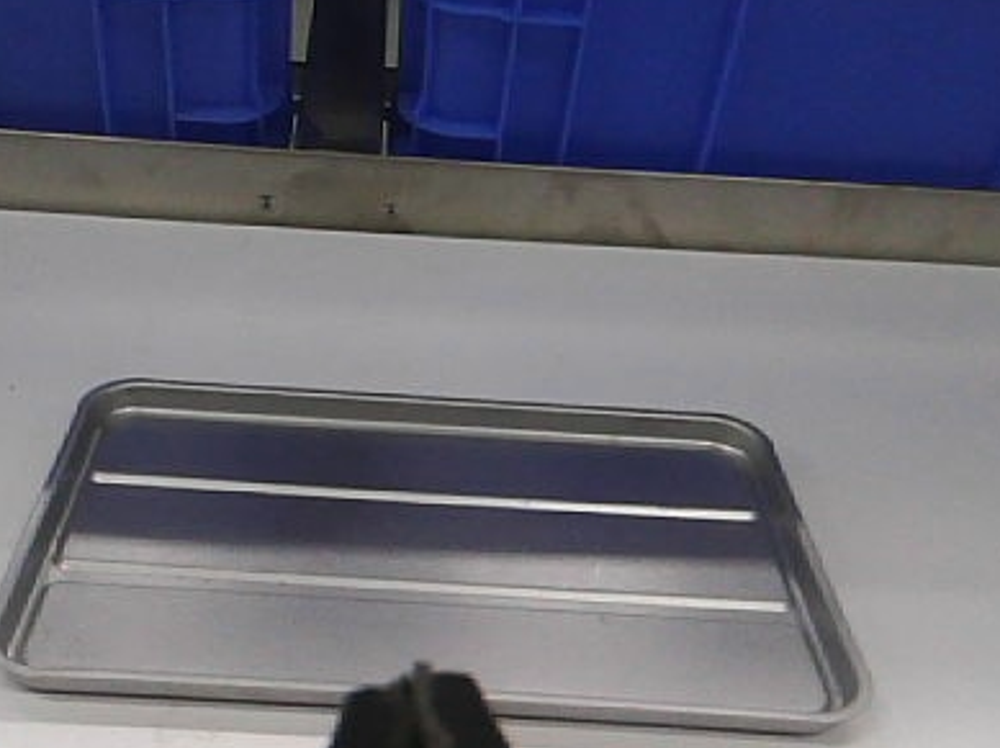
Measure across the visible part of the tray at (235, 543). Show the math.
Actual size ≈ 23.8 cm
Edge pixels: (27, 531), (823, 579)
Size in the image = √((823 - 27)² + (579 - 531)²) = 797 px
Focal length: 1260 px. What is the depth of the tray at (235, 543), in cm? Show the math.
Depth = focal length · actual size / size in the image = 1260 · 23.8 / 797 = 37.6 cm
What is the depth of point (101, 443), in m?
0.425
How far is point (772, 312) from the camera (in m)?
0.542
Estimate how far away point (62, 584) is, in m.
0.366
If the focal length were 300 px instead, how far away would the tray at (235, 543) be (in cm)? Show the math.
Depth = focal length · actual size / size in the image = 300 · 23.8 / 797 = 9.0 cm
